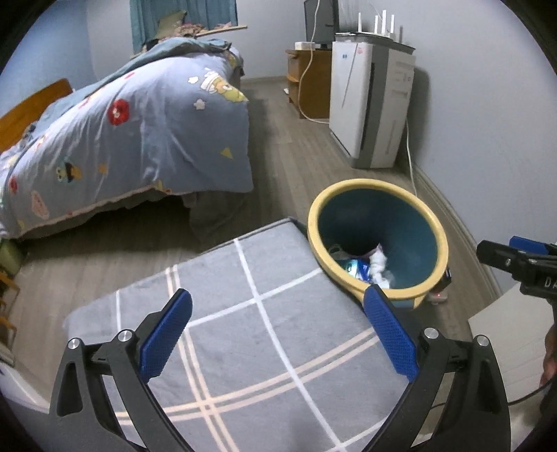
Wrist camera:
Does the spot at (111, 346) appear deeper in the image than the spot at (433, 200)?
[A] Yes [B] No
B

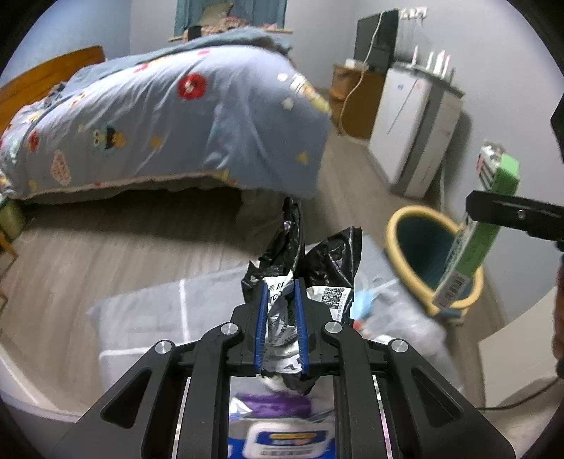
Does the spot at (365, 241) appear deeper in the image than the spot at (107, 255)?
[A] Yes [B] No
B

